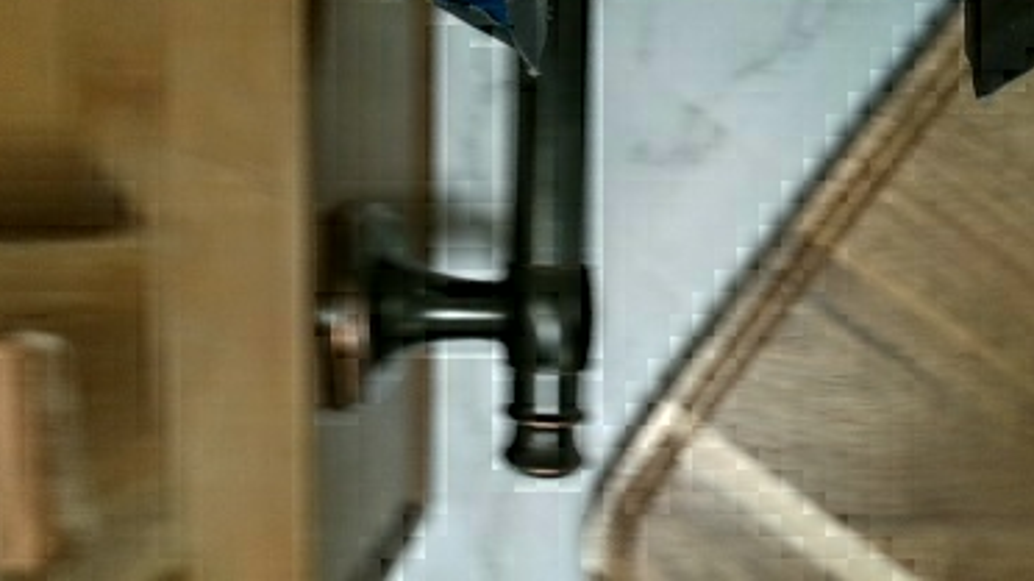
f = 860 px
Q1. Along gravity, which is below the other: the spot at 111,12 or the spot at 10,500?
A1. It's the spot at 111,12.

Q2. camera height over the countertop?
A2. The camera is at 299 mm.

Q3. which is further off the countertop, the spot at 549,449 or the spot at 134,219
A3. It's the spot at 134,219.

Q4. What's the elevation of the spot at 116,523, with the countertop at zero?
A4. It's 144 mm up.

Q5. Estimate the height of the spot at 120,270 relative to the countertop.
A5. It's 135 mm up.

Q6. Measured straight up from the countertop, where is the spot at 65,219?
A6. Its height is 126 mm.

